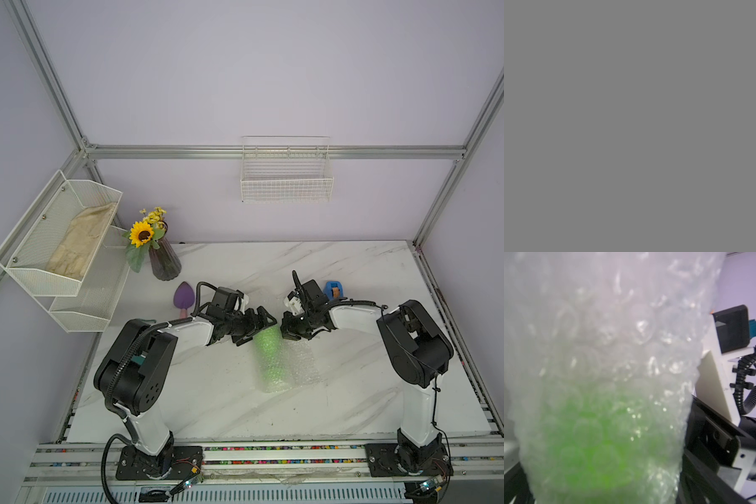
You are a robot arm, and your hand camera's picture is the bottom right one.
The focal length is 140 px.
The spot at pixel (719, 482) from the spot at pixel (743, 446), distance, in cm? Around 5.7 cm
The spot at pixel (710, 455) from the spot at pixel (699, 474), distance, in cm? Around 5.1 cm
The spot at pixel (685, 482) from the spot at pixel (514, 469), distance, in cm? Around 9.8 cm
distance from camera to the spot at pixel (710, 455), in cm? Around 12.1 cm
the depth at the spot at pixel (699, 474), in cm? Around 7.9 cm
How much distance separates the camera from the spot at pixel (717, 470), in cm? Around 11.2 cm
Of the spot at pixel (743, 446) and the spot at pixel (719, 482), which is a longer way from the camera? The spot at pixel (743, 446)
What's the camera depth reading for the spot at pixel (685, 482), in cm? Around 9.1 cm
